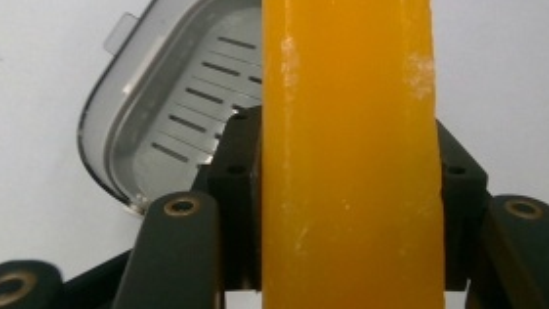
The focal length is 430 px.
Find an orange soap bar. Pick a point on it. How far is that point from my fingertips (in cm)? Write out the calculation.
Where the fingertips would meet: pixel (319, 134), depth ≈ 10.8 cm
Orange soap bar: pixel (354, 241), depth ≈ 7.6 cm
Ahead = object depth - fingertip depth = 7.6 - 10.8 = -3.2 cm
Right of the fingertips ≈ 0.5 cm
Down from the fingertips ≈ 2.1 cm
Distance = √(ahead² + right² + down²) = √((-3.2)² + 0.5² + 2.1²) = 3.9 cm
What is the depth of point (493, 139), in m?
0.228
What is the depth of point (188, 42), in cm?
20.9
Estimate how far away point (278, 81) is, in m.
0.080
